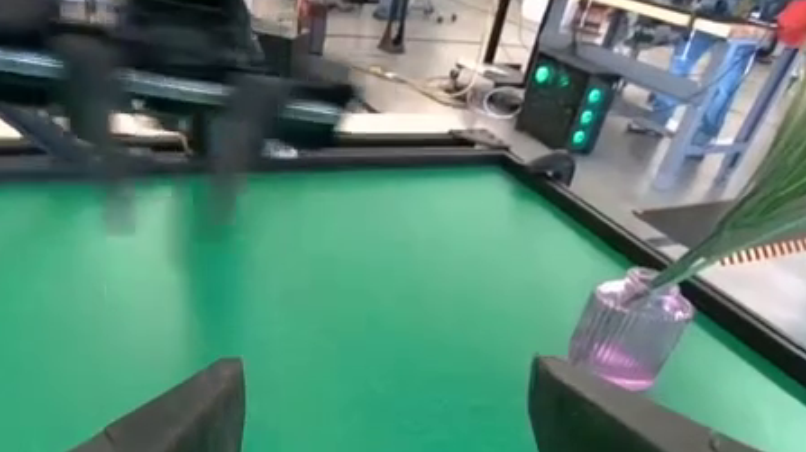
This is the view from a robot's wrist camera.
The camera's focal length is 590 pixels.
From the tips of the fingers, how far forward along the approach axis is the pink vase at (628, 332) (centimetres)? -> It's 25.6 centimetres.
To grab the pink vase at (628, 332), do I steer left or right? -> Pretty sure it's right.
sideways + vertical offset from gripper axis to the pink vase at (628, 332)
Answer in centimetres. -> Move the gripper 18.4 centimetres to the right and 10.9 centimetres down.
